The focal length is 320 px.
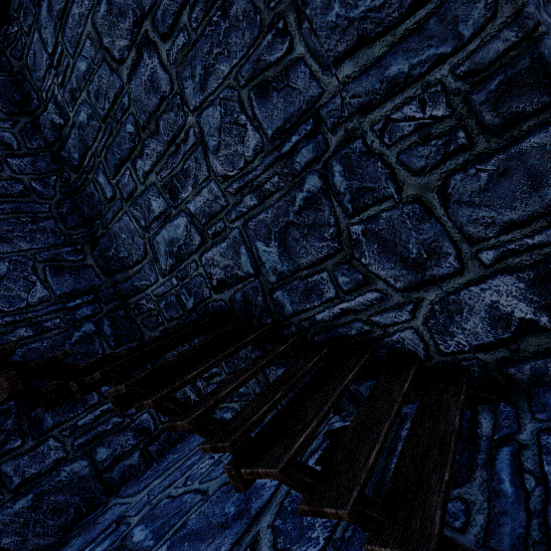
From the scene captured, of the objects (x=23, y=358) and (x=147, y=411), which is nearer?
(x=23, y=358)

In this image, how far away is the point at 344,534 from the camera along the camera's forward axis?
196 centimetres

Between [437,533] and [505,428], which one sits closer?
[437,533]

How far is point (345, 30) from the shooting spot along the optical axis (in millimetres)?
2589

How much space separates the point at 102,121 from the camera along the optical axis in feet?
15.6

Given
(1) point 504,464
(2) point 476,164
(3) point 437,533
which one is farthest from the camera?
(2) point 476,164

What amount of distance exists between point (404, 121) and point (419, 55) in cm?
44

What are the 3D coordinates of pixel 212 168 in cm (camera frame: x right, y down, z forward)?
(-73, -124, 376)

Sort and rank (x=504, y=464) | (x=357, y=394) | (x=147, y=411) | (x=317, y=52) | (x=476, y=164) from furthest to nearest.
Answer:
(x=147, y=411), (x=357, y=394), (x=317, y=52), (x=476, y=164), (x=504, y=464)

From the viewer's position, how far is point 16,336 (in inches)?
174

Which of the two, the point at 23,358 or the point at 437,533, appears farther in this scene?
the point at 23,358

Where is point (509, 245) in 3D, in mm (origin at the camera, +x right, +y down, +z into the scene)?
(1716, -220, 2293)

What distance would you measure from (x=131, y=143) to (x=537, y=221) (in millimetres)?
4676

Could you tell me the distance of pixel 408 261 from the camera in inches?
108

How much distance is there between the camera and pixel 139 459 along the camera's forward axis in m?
4.85

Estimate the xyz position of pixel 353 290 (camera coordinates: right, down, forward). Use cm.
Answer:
(77, 15, 310)

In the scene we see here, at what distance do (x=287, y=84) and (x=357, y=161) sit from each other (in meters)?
1.00

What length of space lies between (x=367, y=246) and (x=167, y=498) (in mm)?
3546

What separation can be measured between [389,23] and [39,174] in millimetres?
5671

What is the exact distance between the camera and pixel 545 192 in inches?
82.8

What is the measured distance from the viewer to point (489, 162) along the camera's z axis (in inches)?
88.6

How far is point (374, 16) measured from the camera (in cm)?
245

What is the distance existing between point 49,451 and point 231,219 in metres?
3.85
